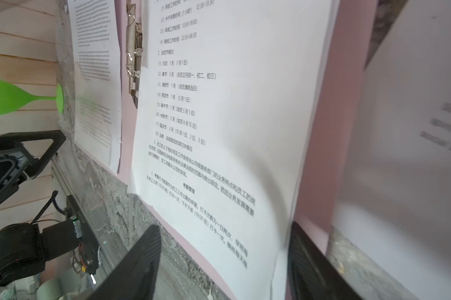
- If this photo were rotated 90 degrees clockwise, would the metal clip end up nearer the top or bottom?
- Top.
- Is the metal clip neither right of the centre nor in the exact middle of the photo?
- Yes.
